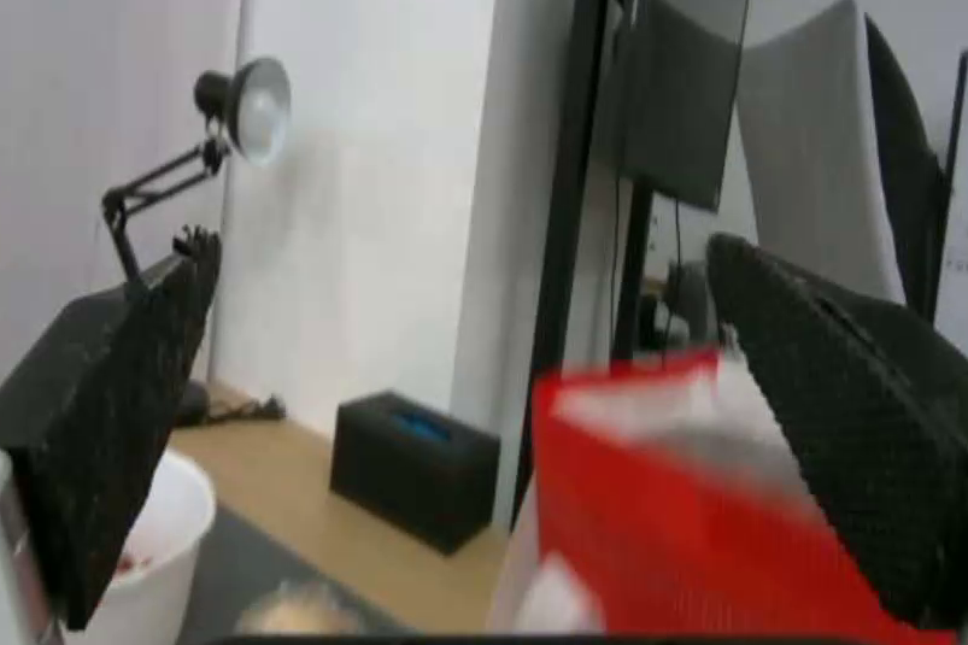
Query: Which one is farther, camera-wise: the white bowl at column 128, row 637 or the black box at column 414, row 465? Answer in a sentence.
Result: Seen from the camera, of the white bowl at column 128, row 637 and the black box at column 414, row 465 the further one is the black box.
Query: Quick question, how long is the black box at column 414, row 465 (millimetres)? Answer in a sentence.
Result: In the real world, the longest dimension of the black box at column 414, row 465 is about 227mm.
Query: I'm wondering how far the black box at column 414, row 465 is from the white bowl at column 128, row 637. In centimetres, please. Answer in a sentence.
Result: The estimated distance from the black box at column 414, row 465 to the white bowl at column 128, row 637 is 38.0cm.
